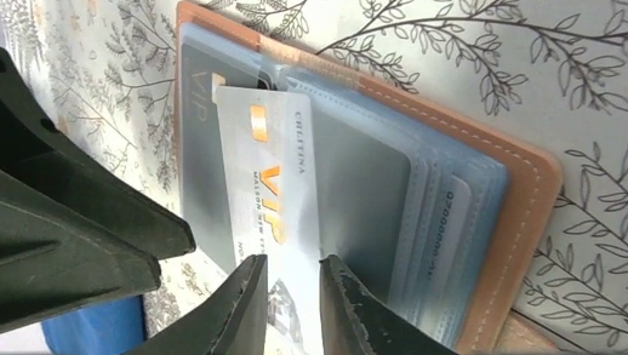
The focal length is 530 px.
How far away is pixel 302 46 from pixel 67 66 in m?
0.246

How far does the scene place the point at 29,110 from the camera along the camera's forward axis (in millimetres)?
209

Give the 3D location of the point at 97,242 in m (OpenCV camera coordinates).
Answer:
(-0.072, 0.022, 0.170)

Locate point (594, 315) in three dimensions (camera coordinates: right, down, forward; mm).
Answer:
(59, 29, 111)

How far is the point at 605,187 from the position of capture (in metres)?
0.103

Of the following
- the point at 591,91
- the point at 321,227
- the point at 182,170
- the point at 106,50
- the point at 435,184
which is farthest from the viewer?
the point at 106,50

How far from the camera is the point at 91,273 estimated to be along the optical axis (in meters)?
0.174

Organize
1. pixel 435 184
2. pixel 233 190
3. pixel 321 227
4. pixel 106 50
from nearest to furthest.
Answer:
pixel 435 184 < pixel 321 227 < pixel 233 190 < pixel 106 50

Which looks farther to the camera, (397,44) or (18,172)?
(18,172)

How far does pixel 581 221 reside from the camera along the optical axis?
0.355 ft

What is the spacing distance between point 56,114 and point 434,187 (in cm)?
35.9

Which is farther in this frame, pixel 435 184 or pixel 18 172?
pixel 18 172

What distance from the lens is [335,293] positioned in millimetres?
111

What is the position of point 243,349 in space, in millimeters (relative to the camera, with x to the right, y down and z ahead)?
(-12, 30, 90)

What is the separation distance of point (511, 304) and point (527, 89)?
0.050 metres

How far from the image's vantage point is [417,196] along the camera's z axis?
0.126 metres

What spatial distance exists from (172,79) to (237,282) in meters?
0.140

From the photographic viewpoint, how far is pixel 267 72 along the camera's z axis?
0.166 metres

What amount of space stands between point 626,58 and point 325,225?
86mm

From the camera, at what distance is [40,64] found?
15.66 inches

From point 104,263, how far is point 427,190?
0.111m

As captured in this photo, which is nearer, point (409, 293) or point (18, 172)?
point (409, 293)

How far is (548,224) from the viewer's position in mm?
114
